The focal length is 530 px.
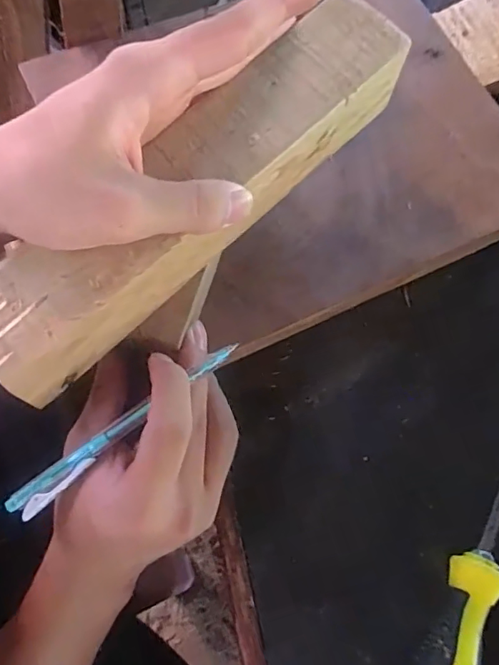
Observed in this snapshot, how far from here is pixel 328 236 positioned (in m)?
0.317

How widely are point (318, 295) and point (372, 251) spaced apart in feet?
0.141

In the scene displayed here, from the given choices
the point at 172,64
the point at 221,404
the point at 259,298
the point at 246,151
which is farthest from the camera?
the point at 259,298

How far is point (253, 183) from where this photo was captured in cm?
24.4

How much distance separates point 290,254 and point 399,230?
6.7cm

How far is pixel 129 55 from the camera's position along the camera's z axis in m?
0.200

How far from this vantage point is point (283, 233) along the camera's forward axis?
0.313 meters

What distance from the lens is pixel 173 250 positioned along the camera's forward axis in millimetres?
229

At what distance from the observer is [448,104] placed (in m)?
0.345

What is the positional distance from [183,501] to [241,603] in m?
0.076

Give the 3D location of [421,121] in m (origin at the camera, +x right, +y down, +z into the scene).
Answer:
(0.105, -0.128, 0.339)

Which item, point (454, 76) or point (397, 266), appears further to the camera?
point (454, 76)

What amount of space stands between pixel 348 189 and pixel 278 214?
4.7cm

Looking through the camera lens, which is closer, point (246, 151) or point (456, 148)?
point (246, 151)

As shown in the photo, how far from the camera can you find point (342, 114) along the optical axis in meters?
0.263

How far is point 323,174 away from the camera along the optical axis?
0.327 m

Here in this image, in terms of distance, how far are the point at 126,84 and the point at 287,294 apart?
0.464ft

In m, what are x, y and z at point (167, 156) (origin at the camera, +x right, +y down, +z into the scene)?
(-0.037, -0.078, 0.241)

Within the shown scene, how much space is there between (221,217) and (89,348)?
82mm

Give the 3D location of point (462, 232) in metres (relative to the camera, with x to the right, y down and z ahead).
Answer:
(0.125, -0.058, 0.322)

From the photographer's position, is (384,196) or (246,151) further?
(384,196)

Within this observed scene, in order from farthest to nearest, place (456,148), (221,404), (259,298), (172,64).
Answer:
(456,148) > (259,298) > (221,404) > (172,64)

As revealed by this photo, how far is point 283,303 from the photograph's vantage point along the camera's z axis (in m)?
0.300
